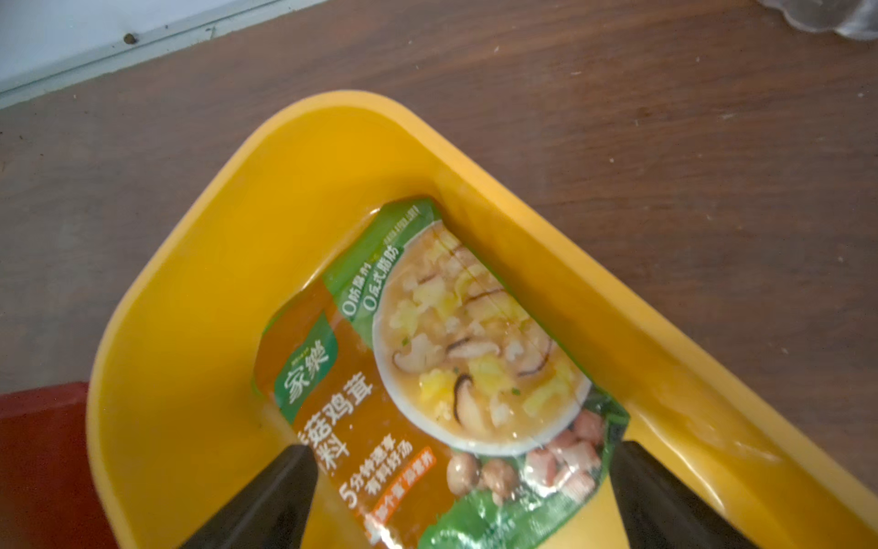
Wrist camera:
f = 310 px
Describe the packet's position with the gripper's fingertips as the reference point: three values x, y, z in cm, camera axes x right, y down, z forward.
[0.3, 0.7, 3.2]

